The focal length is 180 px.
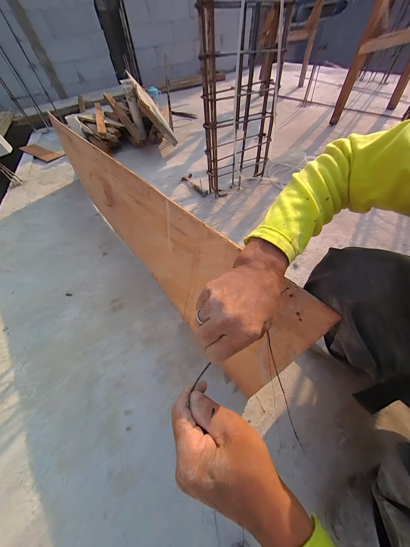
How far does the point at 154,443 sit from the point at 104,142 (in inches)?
80.80

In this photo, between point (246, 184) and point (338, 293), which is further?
point (246, 184)

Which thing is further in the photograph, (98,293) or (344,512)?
(98,293)

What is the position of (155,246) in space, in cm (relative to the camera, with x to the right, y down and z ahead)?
(-16.1, -8.8, 58.8)

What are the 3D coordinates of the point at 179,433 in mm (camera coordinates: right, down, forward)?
(-23, 145, 164)

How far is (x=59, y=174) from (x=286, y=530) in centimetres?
210.5

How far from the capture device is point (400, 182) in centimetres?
18.6

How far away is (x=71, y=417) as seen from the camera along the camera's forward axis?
49.6 centimetres

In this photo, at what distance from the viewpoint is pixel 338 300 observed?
0.727ft

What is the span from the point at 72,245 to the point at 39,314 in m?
0.399

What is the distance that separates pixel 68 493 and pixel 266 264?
0.655 m

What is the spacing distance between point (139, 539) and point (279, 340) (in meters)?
0.491

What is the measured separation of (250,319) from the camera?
16.9 cm

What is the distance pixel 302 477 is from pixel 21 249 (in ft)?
4.693

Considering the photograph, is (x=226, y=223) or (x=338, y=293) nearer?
(x=338, y=293)

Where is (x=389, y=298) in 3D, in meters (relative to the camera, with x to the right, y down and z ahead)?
(0.208, 0.028, 0.205)

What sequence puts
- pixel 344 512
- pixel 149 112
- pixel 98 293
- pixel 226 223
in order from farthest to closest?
pixel 149 112, pixel 226 223, pixel 98 293, pixel 344 512

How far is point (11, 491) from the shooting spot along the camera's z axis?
0.420 metres

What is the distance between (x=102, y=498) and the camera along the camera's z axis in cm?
39.3

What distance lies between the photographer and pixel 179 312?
0.638 metres

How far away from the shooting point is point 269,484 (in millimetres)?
144

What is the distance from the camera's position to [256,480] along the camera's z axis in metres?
0.143

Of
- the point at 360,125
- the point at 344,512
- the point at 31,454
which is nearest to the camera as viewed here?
the point at 344,512
